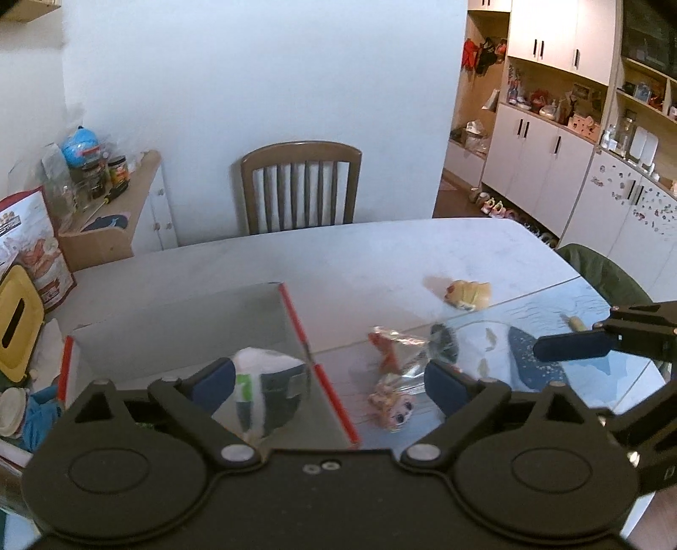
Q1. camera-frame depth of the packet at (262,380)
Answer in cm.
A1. ~24.9 cm

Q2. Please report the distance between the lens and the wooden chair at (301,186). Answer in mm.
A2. ~1157 mm

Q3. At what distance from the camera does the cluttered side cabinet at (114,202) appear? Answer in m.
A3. ~0.654 m

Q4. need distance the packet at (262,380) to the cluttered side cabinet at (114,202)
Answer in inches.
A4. ~28.1 in

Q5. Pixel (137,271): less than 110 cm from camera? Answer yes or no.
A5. yes

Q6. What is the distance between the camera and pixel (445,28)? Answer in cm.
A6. ~89.9 cm

